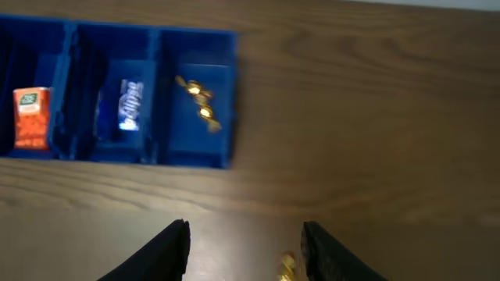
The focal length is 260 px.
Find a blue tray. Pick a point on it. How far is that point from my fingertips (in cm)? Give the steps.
Where the fingertips would meet: at (249, 221), depth ~ 9.9 cm
Blue tray: at (73, 57), depth ~ 30.0 cm
Forward = object depth - fingertip depth = 30.0 - 9.9 = 20.1 cm
Right of the fingertips ~ -20.6 cm
Down from the fingertips ~ -13.2 cm
Straight-line distance = sqrt(forward**2 + right**2 + down**2) = sqrt(20.1**2 + (-20.6)**2 + (-13.2)**2) = 31.7 cm
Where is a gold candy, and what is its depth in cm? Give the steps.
Pixel: (201, 94)
Opposite edges: (190, 80), (220, 127)
Size in pixels = sqrt((220 - 190)**2 + (127 - 80)**2) = 56 px
Actual size ~ 8.4 cm
Depth = focal length * actual size / size in pixels = 260 * 8.4 / 56 = 39.0 cm
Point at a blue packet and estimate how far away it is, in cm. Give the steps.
Pixel: (130, 90)
Opposite edges: (126, 130), (132, 80)
Size in pixels = sqrt((132 - 126)**2 + (130 - 80)**2) = 50 px
Actual size ~ 7.0 cm
Depth = focal length * actual size / size in pixels = 260 * 7.0 / 50 = 36.4 cm
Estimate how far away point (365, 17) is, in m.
0.419
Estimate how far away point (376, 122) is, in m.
0.389
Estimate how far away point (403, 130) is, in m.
0.388
